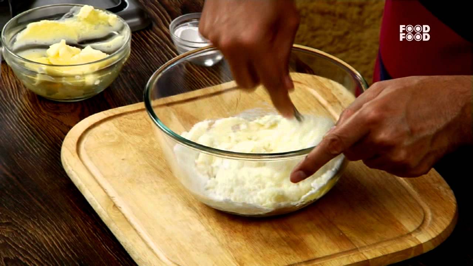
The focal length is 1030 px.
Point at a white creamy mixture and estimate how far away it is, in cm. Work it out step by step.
Location: (254, 174)
Endpoints: (181, 167), (339, 157)
Size in pixels = √((339 - 181)² + (167 - 157)²) = 158 px
Real size ≈ 16.9 cm
Distance from the camera = focal length · real size / size in pixels = 1030 · 16.9 / 158 = 110.2 cm
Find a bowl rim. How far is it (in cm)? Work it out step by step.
Location: (224, 152)
Endpoints: (149, 114), (366, 87)
Size in pixels = √((366 - 149)² + (114 - 87)²) = 219 px
Real size ≈ 23.0 cm
Distance from the camera = focal length · real size / size in pixels = 1030 · 23.0 / 219 = 108.2 cm
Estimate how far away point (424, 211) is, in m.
1.134
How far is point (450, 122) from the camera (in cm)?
109.7
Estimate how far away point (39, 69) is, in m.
1.260
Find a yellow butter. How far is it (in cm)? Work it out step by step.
Location: (70, 28)
Endpoints: (16, 38), (118, 20)
Size in pixels = √((118 - 16)² + (38 - 20)²) = 104 px
Real size ≈ 13.7 cm
Distance from the camera = focal length · real size / size in pixels = 1030 · 13.7 / 104 = 135.7 cm
